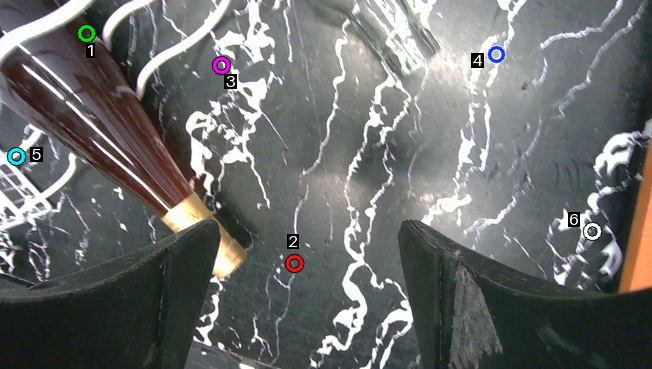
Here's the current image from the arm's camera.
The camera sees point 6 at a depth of 23 cm.
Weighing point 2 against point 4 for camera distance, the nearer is point 4.
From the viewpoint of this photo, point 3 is 24 cm away.
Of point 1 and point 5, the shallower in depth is point 1.
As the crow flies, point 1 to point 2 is 22 cm.
